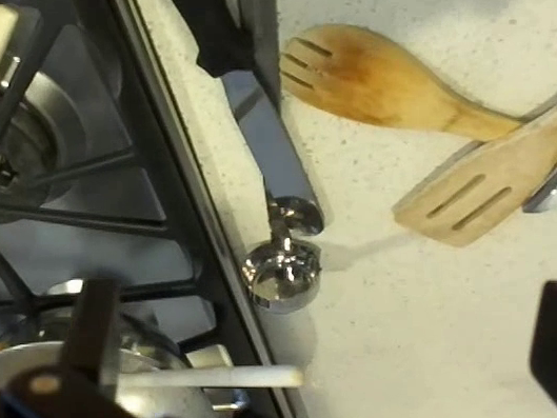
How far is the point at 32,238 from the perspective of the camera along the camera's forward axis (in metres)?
0.531

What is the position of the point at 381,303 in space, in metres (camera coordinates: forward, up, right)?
(0.631, -0.076, 0.080)

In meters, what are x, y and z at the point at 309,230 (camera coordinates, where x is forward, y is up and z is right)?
(0.558, -0.015, 0.020)

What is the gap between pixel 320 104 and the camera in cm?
47.5

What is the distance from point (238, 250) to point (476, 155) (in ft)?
0.611

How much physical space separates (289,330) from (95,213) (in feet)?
0.709

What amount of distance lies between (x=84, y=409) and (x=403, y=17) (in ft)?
1.226

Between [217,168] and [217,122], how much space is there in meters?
0.042

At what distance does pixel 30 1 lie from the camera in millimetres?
385

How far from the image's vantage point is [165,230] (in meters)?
0.502

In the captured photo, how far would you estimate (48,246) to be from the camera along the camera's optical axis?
0.535 metres

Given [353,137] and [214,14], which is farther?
[353,137]

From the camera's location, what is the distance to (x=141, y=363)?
0.526m

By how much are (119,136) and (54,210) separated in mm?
66

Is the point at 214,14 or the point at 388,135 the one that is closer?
the point at 214,14

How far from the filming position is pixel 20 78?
0.410 m

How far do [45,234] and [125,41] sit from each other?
0.571 feet

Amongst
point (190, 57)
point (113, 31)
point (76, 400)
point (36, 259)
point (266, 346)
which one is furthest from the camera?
point (266, 346)

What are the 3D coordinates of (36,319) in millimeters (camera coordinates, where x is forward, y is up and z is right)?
(536, -79, -174)

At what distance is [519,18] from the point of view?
1.448 ft

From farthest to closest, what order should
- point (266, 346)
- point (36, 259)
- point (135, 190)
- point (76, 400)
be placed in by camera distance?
point (266, 346), point (36, 259), point (135, 190), point (76, 400)

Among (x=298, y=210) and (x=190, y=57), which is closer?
(x=190, y=57)

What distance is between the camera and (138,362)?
1.722ft
